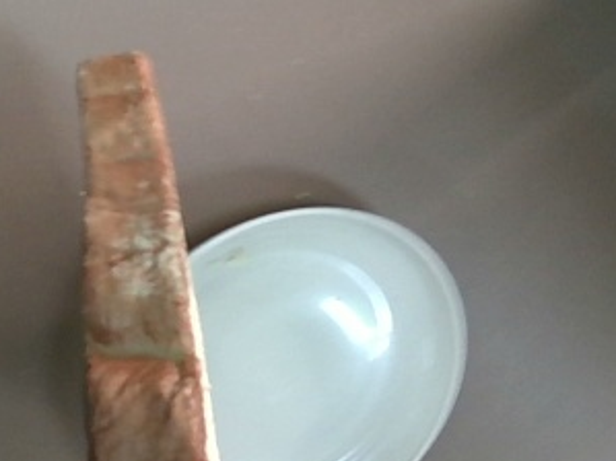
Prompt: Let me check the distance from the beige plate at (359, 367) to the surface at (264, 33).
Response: Around 18.7 cm, point to point.

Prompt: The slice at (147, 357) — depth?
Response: Around 11.3 cm.

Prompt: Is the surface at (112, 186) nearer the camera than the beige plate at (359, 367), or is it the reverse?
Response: The surface at (112, 186) sits closer.

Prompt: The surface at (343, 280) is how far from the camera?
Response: I'd estimate 41.8 cm.

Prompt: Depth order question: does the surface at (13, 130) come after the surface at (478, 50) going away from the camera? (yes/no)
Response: No.

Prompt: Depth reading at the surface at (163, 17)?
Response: I'd say 34.7 cm.

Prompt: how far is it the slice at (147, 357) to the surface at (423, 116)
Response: Close to 32.2 cm.

